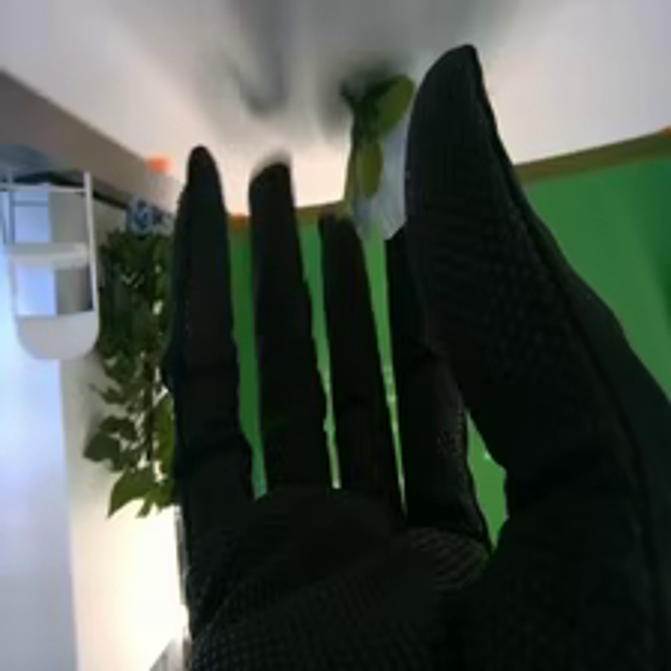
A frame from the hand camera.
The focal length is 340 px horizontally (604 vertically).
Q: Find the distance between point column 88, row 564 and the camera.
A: around 2.27 m
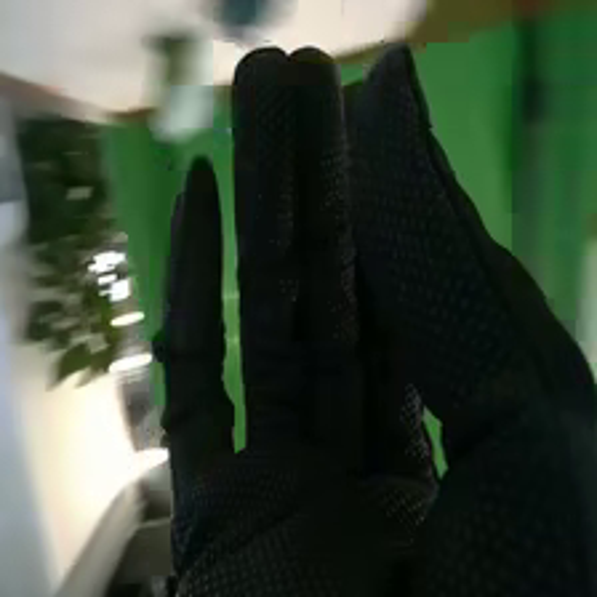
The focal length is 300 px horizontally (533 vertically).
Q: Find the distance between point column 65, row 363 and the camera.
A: around 2.33 m
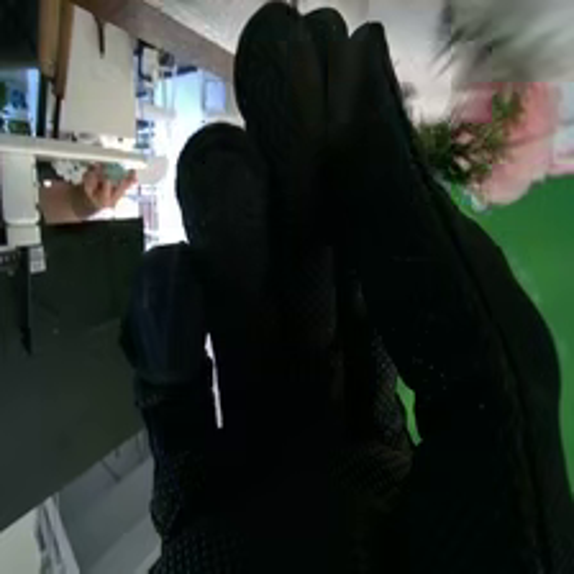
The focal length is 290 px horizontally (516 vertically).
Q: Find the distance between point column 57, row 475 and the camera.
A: around 0.70 m
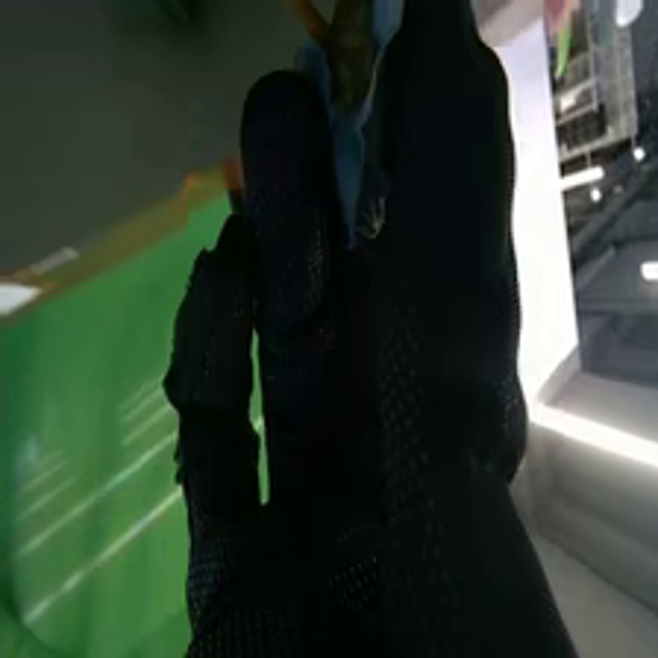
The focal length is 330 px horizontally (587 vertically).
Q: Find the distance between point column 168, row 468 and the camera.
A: around 1.19 m
